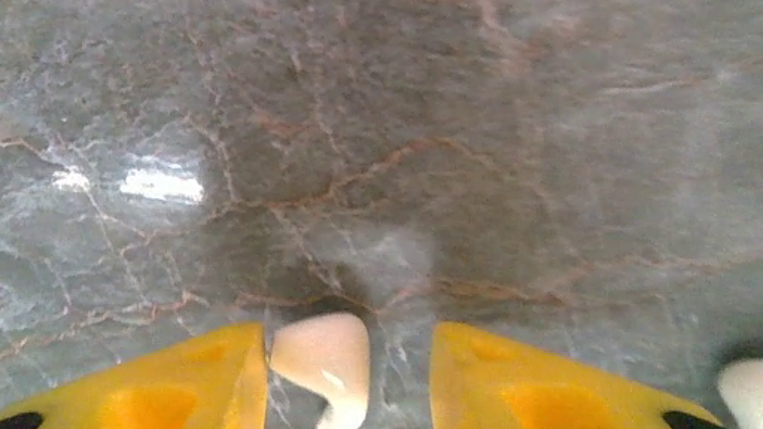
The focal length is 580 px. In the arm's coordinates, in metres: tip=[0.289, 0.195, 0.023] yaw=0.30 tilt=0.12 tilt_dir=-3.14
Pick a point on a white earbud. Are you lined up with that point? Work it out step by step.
White earbud: pixel (316, 359)
Where the gripper would land: (349, 348)
Error right in the image ≈ -0.004 m
Error up in the image ≈ -0.001 m
Image right, in the arm's axes = (cos(yaw), sin(yaw)) = (cos(0.30), sin(0.30)) = (0.955, 0.296)
Image up, in the arm's axes = (-sin(yaw), cos(yaw)) = (-0.296, 0.955)
Move = error right * image right + error up * image up = -0.004 * (0.955, 0.296) + (-0.001) * (-0.296, 0.955) = (-0.004, -0.002) m
New position = tip + move = (0.289, 0.195) + (-0.004, -0.002) = (0.285, 0.193) m
Length of the move = sqrt((-0.004)^2 + (-0.002)^2) = 0.004 m
Lined up (within 0.02 m)? 0.004 < 0.02, so yes
